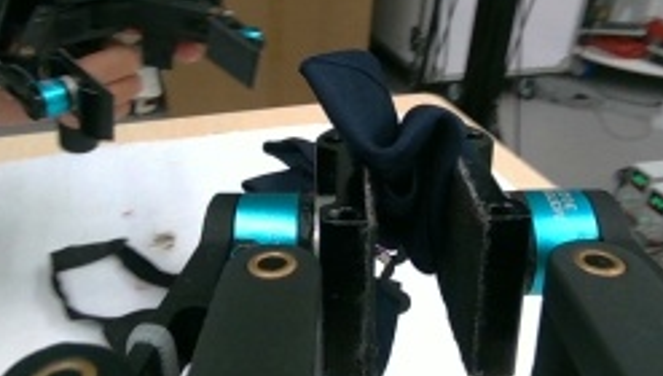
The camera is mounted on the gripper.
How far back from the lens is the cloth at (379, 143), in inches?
About 4.1 in.

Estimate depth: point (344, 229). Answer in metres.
About 0.082 m.

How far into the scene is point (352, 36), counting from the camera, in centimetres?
About 209.5 cm.

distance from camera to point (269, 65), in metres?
About 2.040 m.

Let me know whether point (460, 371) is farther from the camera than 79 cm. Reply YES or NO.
NO.

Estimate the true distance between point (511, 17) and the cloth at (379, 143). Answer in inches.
About 56.5 in.

